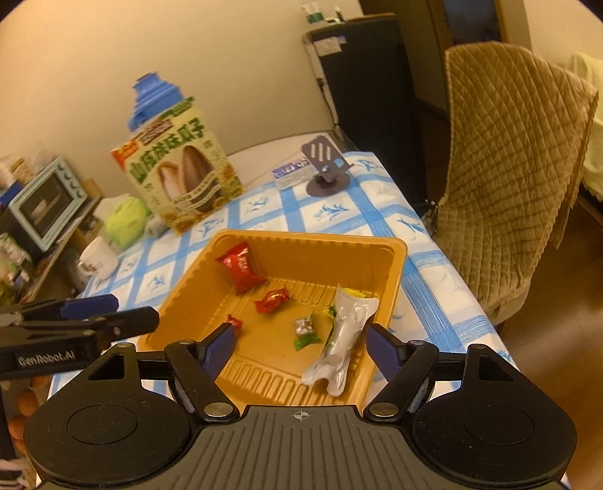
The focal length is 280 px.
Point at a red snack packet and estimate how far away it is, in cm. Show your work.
Position in the image: (239, 268)
Opposite edges: (230, 248), (253, 287)
Size in pixels = √((253 − 230)² + (287 − 248)²) = 45 px
True size ≈ 6.3 cm
Distance = focal length × true size / size in pixels = 280 × 6.3 / 45 = 39.2 cm
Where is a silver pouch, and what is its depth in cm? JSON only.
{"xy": [345, 336], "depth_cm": 27.6}
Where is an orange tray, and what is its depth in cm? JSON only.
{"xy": [392, 271], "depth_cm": 26.2}
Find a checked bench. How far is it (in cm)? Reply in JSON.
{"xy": [332, 211], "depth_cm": 46.6}
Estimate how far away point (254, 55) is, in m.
0.910
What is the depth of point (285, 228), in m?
0.476
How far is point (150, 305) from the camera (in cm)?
45.8
